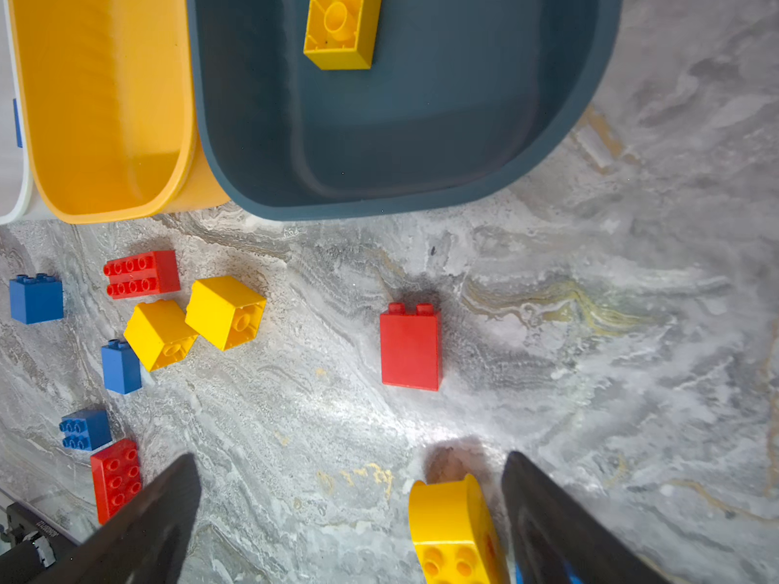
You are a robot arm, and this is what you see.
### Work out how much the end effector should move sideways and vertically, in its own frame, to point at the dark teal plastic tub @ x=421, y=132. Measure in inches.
1.6 in to the right, 3.0 in up

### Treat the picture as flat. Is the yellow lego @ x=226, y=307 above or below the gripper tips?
above

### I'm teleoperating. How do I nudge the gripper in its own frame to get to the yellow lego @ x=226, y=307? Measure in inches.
3.0 in to the left, 0.8 in down, 4.8 in forward

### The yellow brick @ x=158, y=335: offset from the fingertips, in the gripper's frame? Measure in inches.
5.5 in to the left, 2.2 in down, 5.6 in forward

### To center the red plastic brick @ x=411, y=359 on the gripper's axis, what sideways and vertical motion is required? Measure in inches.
1.4 in to the right, 1.1 in down

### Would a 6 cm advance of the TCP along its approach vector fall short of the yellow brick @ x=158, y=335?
yes

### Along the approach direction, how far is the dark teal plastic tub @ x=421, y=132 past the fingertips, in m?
approximately 0.128 m

